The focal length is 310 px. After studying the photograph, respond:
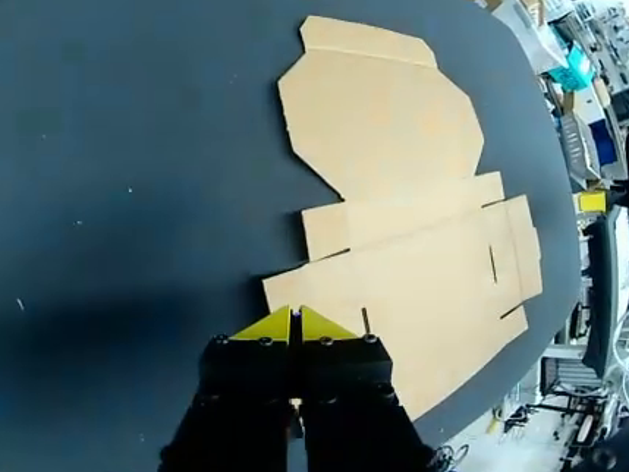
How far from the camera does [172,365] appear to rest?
0.171 meters

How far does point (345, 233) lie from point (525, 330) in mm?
339

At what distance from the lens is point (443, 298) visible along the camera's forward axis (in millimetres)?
277

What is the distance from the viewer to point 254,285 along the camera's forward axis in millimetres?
201

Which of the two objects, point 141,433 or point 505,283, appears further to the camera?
point 505,283

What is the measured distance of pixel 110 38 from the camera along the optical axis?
0.163 m

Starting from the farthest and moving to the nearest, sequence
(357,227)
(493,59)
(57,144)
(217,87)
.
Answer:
(493,59)
(357,227)
(217,87)
(57,144)

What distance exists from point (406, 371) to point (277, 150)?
217mm

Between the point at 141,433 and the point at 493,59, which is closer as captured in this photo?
the point at 141,433

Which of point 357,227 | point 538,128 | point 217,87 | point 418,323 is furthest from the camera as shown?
point 538,128

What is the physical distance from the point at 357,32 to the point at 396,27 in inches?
3.06

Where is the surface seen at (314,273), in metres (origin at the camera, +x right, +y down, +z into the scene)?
(0.000, 0.027, 0.219)

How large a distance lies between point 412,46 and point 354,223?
237mm

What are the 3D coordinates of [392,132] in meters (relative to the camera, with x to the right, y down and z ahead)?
(0.072, -0.093, 0.267)

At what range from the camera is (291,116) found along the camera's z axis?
0.220 meters

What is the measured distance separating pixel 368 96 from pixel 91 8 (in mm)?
266

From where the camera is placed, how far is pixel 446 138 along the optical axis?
303 mm

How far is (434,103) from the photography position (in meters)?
0.303

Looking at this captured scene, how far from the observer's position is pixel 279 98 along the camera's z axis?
222 mm

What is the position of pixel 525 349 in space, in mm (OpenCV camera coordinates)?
(310, 178, 358)

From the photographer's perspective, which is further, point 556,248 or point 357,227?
point 556,248

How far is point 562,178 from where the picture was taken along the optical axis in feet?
1.616

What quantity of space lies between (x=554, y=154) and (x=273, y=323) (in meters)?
0.676
